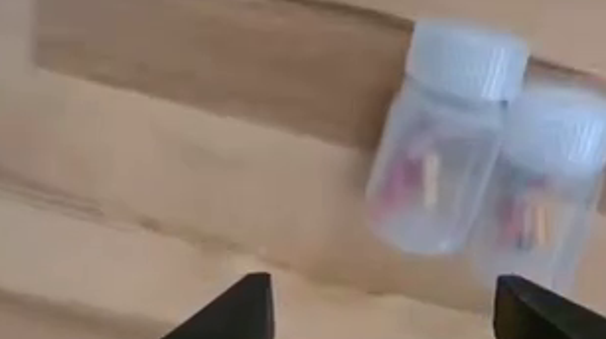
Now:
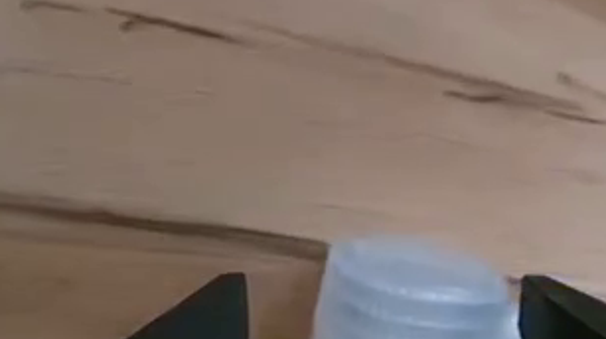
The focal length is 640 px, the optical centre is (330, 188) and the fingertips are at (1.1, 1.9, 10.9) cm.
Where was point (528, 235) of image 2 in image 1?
[565, 30]
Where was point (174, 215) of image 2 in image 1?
out of view
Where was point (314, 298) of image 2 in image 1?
[407, 59]
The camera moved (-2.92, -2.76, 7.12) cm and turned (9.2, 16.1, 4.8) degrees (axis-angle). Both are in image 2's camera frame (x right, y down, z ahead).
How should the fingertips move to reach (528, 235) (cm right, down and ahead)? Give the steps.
Match in image 1: (565, 30)
Lens distortion: small
Corrected for the turn = (565, 30) rotated by (-9.2, -16.1, -4.8) degrees = (363, 132)
Shift in x = 363 − 528 = -165 px
Pixels from centre = 363 − 330 = 33 px
Depth = (focal length × move right − pixels from centre × move ahead) ÷ shift = (640 × (-2.92) − 33 × 7.12) ÷ (-165) = (-1868.8 − 234.96) ÷ (-165) = -2103.76 ÷ (-165) = 12.8 cm
Right of the camera = (x − centre x) × depth ÷ focal length = (528 − 330) × 12.8 ÷ 640 = 4.0 cm
Down from the camera = (y − centre y) × depth ÷ focal length = (235 − 188) × 12.8 ÷ 640 = 0.9 cm
From the fingertips = (right, down, depth) − fingertips = (4.0, 0.9, 12.8) − (1.1, 1.9, 10.9) = (2.9, -1.0, 1.9) cm
Would the fingertips close on that exact spot? no
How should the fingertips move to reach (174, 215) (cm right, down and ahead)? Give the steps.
Match in image 1: out of view, so can't triangulate
Depth by eye ≈ 10.9 cm
Right of the camera = (x − centre x) × depth ÷ focal length = (174 − 330) × 10.9 ÷ 640 = -2.7 cm
Down from the camera = (y − centre y) × depth ÷ focal length = (215 − 188) × 10.9 ÷ 640 = 0.5 cm
From the fingertips = (right, down, depth) − fingertips = (-2.7, 0.5, 10.9) − (1.1, 1.9, 10.9) = (-3.8, -1.4, 0.0) cm
Would the fingertips close on that exact spot? maybe
